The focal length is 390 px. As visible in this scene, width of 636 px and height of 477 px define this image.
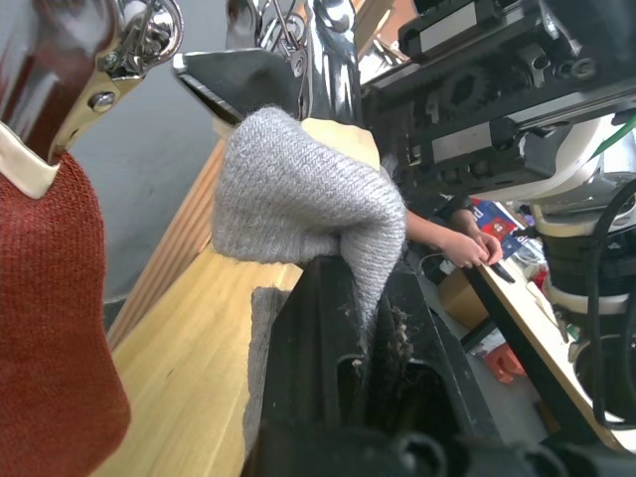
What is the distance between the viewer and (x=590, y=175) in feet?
0.65

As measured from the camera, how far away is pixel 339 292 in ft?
0.23

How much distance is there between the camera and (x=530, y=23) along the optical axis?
101mm

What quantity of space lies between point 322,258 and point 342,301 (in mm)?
13

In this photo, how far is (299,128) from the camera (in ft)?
0.25

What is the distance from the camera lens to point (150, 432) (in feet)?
0.92

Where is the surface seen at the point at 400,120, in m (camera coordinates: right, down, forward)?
(0.028, -0.040, 0.134)

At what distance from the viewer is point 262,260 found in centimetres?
8.4

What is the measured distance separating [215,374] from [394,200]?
1.066 ft

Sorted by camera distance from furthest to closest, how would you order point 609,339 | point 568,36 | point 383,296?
point 609,339 → point 568,36 → point 383,296

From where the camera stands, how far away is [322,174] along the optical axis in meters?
0.07

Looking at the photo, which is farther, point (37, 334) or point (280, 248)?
point (37, 334)

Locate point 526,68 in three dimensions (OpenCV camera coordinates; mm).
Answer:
(58, -48, 109)

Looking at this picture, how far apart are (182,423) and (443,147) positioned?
0.930 ft

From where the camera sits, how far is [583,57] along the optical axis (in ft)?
0.33

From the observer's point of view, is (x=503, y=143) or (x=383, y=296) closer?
(x=383, y=296)

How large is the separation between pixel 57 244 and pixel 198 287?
1.089ft
